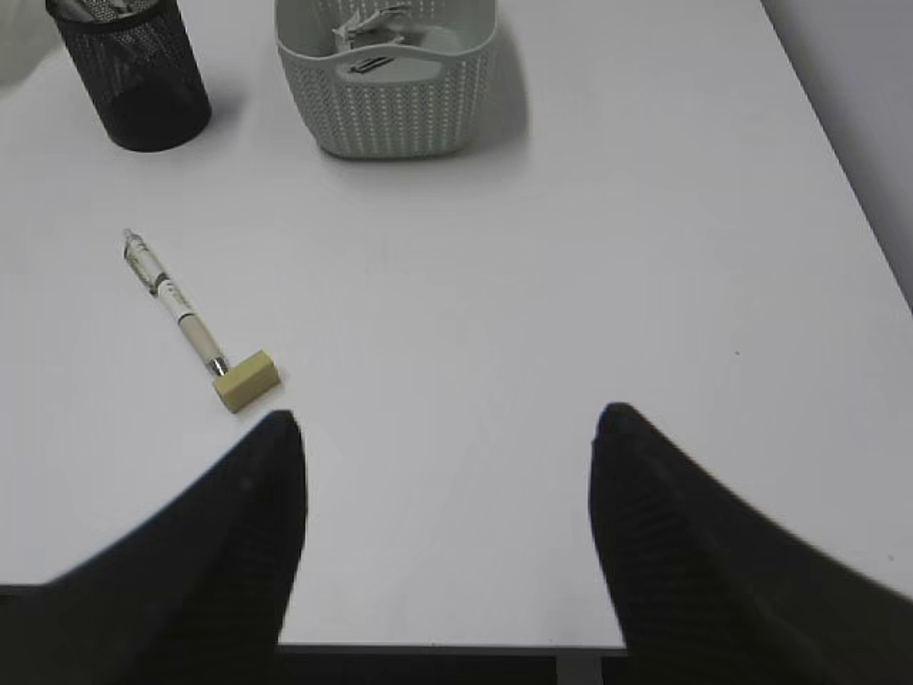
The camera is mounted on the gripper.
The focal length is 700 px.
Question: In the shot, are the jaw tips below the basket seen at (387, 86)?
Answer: Yes.

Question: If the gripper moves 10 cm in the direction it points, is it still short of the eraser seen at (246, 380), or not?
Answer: Yes.

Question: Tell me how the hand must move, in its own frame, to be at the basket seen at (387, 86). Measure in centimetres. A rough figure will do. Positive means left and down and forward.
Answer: [3, -2, 36]

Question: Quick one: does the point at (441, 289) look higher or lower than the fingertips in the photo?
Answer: Higher.

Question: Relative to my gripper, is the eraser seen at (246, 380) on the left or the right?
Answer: left

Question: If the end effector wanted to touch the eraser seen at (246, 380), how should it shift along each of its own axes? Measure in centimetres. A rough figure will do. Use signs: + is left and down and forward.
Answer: [11, 11, 23]

